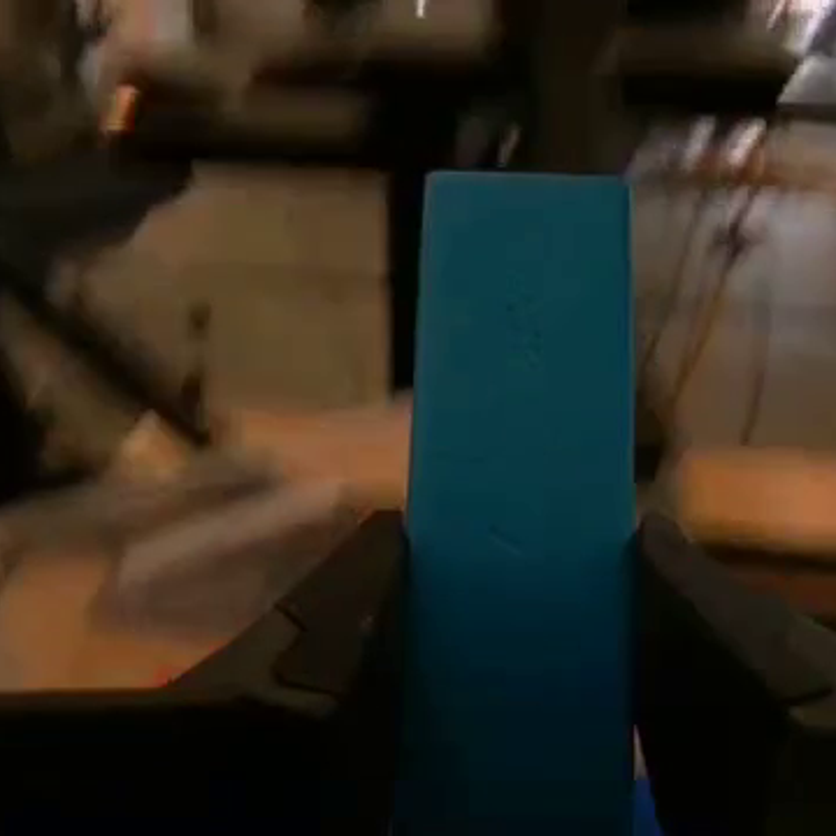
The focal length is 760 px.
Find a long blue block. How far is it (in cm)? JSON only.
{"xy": [516, 767], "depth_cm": 9.1}
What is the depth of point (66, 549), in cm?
33.2
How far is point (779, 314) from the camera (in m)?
2.393
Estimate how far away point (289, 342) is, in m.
2.116
